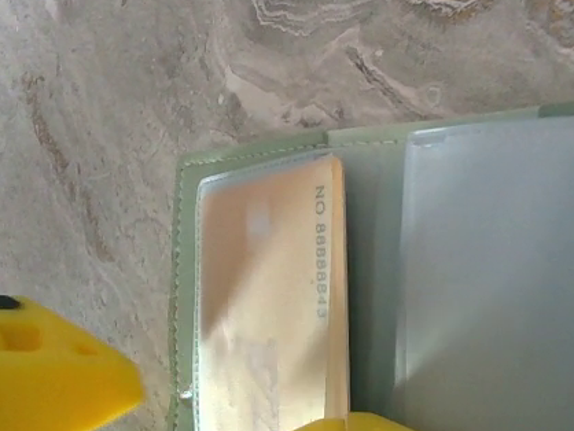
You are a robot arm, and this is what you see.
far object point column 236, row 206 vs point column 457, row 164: point column 236, row 206
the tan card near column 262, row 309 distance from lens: 11.6 cm
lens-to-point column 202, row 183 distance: 14.3 cm
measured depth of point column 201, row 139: 15.6 cm
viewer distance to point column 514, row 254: 8.4 cm
